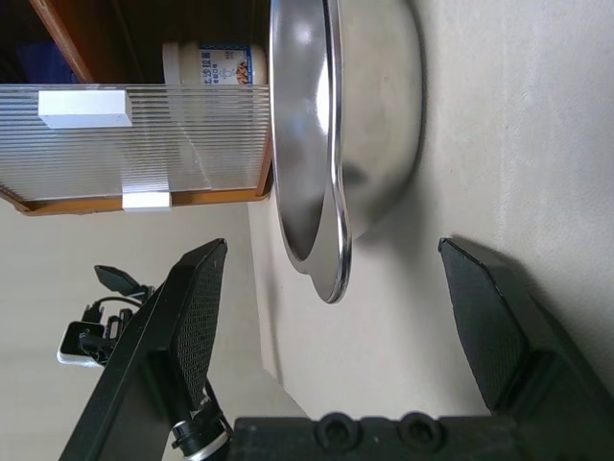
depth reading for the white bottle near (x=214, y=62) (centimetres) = 40.1
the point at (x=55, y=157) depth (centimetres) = 36.5
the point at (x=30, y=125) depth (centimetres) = 30.7
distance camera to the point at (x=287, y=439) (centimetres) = 6.2
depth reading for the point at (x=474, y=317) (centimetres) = 8.5
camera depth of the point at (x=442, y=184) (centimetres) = 13.7
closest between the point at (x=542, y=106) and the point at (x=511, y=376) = point at (x=511, y=376)
